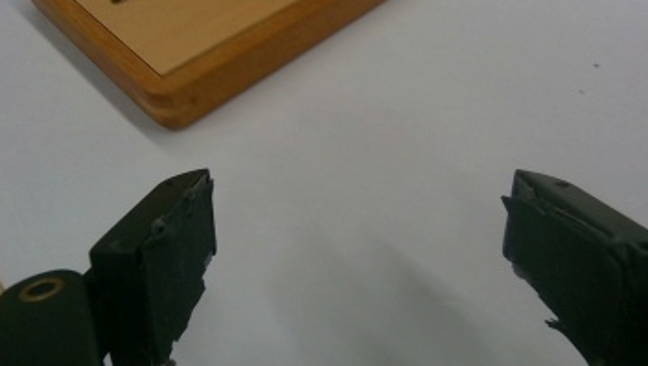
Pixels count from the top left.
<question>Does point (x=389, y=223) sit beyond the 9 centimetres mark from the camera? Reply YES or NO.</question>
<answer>YES</answer>
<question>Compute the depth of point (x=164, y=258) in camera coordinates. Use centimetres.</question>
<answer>7.1 centimetres</answer>
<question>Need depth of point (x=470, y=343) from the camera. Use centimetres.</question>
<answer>12.5 centimetres</answer>
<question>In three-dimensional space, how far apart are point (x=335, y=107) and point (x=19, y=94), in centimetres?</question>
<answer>13.4 centimetres</answer>
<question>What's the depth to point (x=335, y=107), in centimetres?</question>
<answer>17.1 centimetres</answer>
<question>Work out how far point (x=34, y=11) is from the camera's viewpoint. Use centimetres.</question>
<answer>19.5 centimetres</answer>
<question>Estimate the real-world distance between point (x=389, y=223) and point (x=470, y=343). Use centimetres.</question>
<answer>4.6 centimetres</answer>
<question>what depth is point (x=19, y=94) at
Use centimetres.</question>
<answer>16.7 centimetres</answer>
